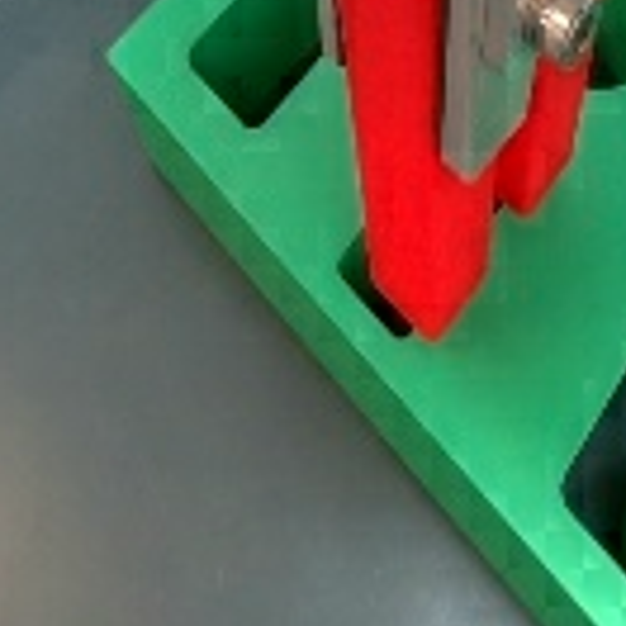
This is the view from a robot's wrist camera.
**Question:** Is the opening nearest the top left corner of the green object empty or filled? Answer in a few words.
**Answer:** It looks empty.

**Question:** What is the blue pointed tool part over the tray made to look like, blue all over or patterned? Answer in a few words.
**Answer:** It's plain red, not blue.

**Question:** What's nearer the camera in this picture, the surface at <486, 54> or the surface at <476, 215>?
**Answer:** Closer: the surface at <486, 54>

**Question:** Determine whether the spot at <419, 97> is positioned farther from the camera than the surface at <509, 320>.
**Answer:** Nope.

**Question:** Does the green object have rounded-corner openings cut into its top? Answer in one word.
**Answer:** Yes

